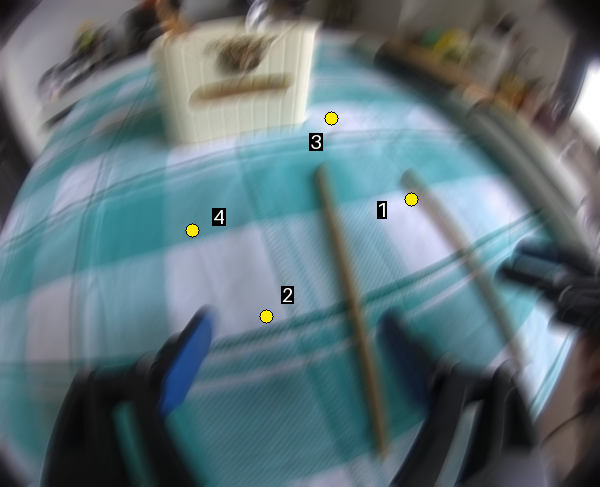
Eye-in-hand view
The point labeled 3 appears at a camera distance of 28cm.
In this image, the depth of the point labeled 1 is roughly 21cm.
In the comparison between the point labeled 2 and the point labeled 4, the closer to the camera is the point labeled 2.
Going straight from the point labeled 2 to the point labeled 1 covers 17cm.
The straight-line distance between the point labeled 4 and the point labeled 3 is 23cm.
